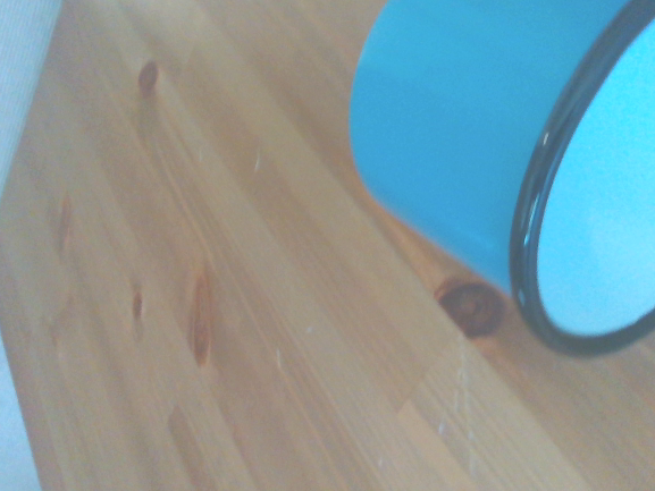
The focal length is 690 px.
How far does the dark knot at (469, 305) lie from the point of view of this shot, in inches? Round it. 10 in from the camera.
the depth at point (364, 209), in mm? Depth: 297 mm.
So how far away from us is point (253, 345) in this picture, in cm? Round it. I'd estimate 35 cm.
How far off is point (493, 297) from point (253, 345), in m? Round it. roughly 0.14 m
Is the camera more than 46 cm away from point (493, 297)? No.
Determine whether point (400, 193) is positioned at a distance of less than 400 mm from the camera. Yes.
